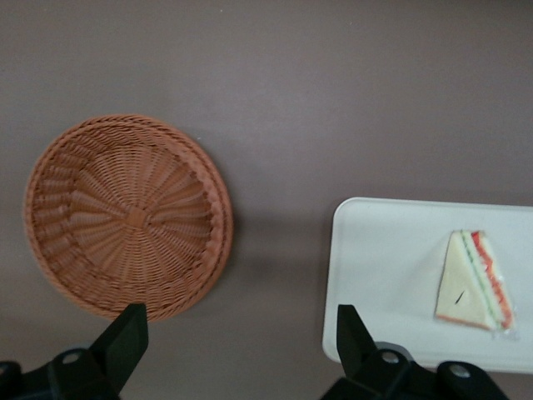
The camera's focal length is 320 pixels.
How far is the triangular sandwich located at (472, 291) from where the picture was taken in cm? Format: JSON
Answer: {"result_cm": 47.1}
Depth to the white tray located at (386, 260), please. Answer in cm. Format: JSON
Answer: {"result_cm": 49.7}
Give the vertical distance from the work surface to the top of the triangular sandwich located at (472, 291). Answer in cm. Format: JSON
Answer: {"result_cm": 6.1}
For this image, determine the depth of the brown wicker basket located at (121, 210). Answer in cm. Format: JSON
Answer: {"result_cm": 48.1}
